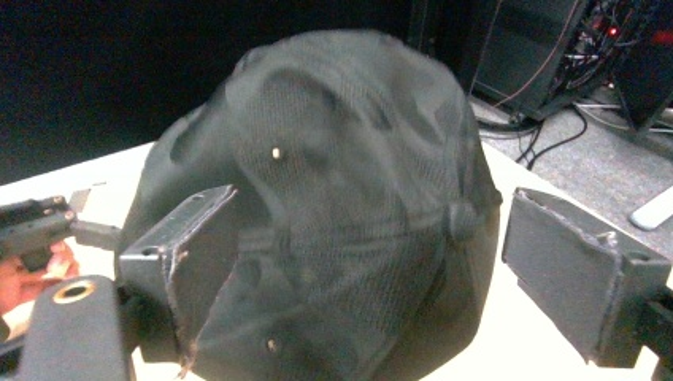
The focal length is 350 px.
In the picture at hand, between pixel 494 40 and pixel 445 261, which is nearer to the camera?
pixel 445 261

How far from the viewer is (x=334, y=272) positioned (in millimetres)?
118

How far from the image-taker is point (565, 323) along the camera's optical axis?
7.5cm

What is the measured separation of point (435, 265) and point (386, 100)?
0.060m

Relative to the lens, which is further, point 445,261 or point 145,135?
point 145,135

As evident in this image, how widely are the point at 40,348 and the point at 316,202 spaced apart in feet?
0.275

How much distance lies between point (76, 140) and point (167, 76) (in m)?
0.323

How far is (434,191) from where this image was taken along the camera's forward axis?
0.118 meters

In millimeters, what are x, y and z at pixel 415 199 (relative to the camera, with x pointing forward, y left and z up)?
(115, -26, -3)

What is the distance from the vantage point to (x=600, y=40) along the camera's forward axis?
1491 mm

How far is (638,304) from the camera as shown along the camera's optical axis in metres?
0.062

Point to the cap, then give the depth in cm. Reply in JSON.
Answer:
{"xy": [334, 207], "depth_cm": 12.0}

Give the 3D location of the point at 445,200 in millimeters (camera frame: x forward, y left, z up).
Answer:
(118, -37, -4)

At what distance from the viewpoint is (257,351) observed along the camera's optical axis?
5.00 inches

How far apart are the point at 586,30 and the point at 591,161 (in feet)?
1.915

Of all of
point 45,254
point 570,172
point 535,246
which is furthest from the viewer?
point 570,172

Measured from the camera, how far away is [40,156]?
0.979m

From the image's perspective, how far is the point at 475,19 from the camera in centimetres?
131.9
